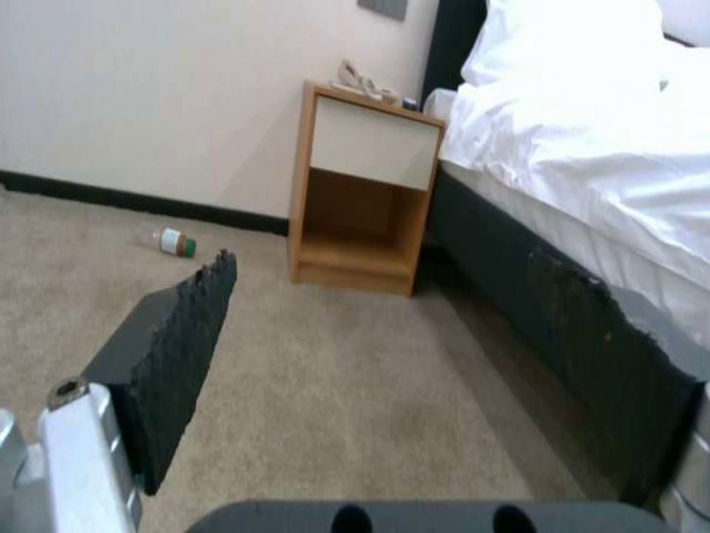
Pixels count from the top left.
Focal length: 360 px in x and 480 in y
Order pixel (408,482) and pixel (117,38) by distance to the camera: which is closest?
Between pixel (408,482) and pixel (117,38), the one that comes first in depth is pixel (408,482).
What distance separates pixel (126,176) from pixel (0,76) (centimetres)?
The distance separating pixel (126,176) and pixel (0,76) is roughly 36.1 cm.
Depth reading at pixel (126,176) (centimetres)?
The depth at pixel (126,176) is 120.2 cm.
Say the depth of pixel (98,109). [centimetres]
The distance between the camera and pixel (98,109) comes out to 112.6 cm.
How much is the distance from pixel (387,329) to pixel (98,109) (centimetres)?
The direct distance between pixel (387,329) and pixel (98,109) works out to 103.6 cm.
